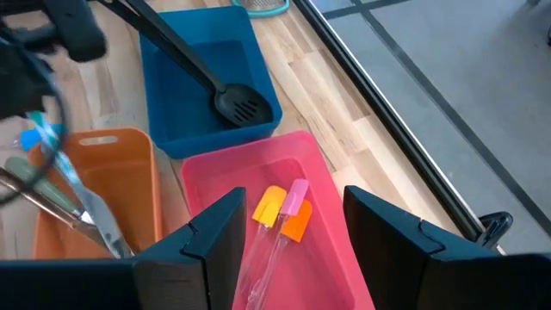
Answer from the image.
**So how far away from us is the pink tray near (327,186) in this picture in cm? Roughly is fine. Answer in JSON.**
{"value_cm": 39}

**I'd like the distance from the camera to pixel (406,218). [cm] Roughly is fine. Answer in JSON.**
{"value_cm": 8}

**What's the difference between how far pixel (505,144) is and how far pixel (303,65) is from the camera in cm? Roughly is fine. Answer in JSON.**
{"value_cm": 106}

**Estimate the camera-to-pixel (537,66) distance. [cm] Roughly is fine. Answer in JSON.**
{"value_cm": 194}

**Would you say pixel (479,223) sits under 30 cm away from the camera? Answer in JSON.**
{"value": false}

